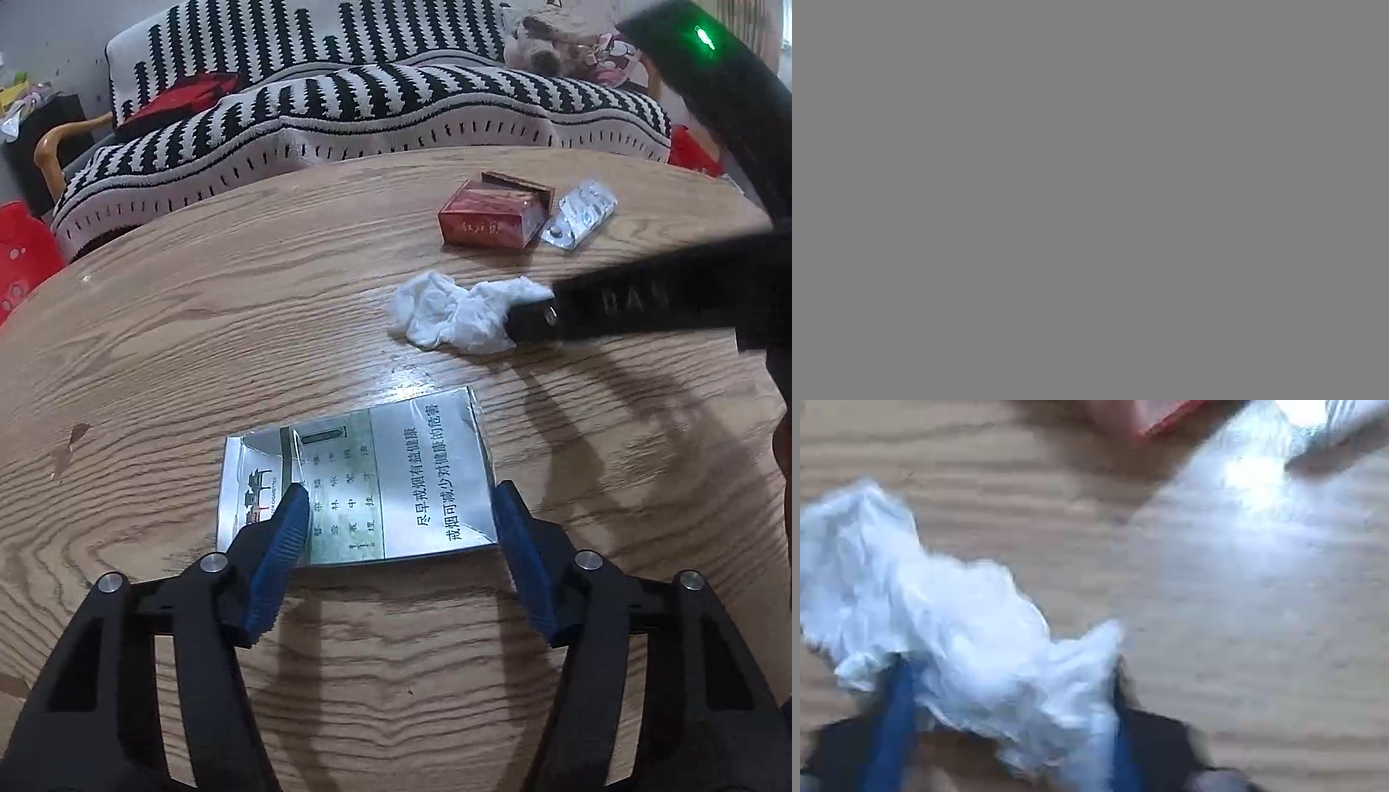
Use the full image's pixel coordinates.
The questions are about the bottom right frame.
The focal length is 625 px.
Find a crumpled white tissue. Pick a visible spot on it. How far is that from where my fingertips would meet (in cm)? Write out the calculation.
Where the fingertips would meet: at (1008, 692), depth ≈ 12.9 cm
Crumpled white tissue: at (950, 625), depth ≈ 11.8 cm
Forward = object depth - fingertip depth = 11.8 - 12.9 = -1.1 cm
Right of the fingertips ≈ -1.1 cm
Down from the fingertips ≈ -1.7 cm
Distance = sqrt(forward^2 + right^2 + down^2) = sqrt((-1.1)^2 + (-1.1)^2 + (-1.7)^2) = 2.3 cm
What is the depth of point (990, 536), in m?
0.15
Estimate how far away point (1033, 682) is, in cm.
10.9
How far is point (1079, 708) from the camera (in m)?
0.11
